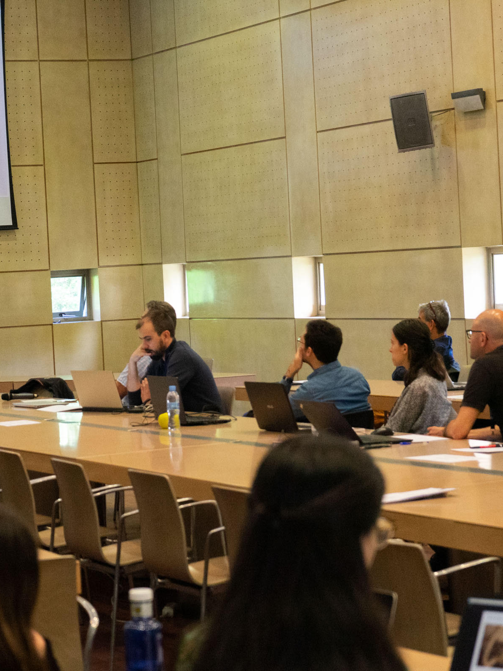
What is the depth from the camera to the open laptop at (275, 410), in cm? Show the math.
Edge pixels: (245, 382), (298, 431)
Physical size across the line of sight ≈ 36.7 cm
Size in the image = √((298 - 245)² + (431 - 382)²) = 72 px
Focal length ≈ 1050 px
Distance from the camera = focal length · physical size / size in the image = 1050 · 36.7 / 72 = 535.2 cm
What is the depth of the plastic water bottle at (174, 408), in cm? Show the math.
Edge pixels: (172, 384), (173, 432)
Physical size across the line of sight ≈ 25.8 cm
Size in the image = √((173 - 172)² + (432 - 384)²) = 48 px
Distance from the camera = focal length · physical size / size in the image = 1050 · 25.8 / 48 = 564.4 cm
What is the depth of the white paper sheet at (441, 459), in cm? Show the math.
Edge pixels: (406, 458), (475, 458)
Physical size across the line of sight ≈ 28.3 cm
Size in the image = 475 - 406 = 69 px
Distance from the camera = focal length · physical size / size in the image = 1050 · 28.3 / 69 = 430.7 cm
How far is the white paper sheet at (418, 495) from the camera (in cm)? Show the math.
Edge pixels: (382, 499), (454, 489)
Physical size across the line of sight ≈ 24.2 cm
Size in the image = √((454 - 382)² + (499 - 489)²) = 73 px
Distance from the camera = focal length · physical size / size in the image = 1050 · 24.2 / 73 = 348.1 cm
